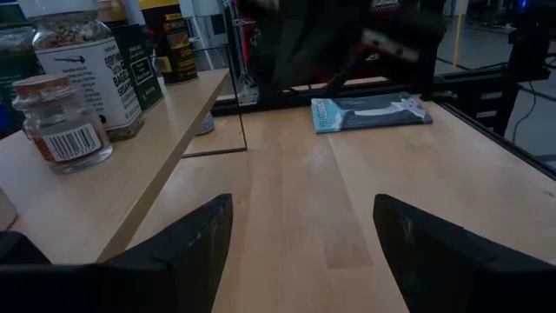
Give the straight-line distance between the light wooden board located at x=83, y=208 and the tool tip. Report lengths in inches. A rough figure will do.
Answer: 5
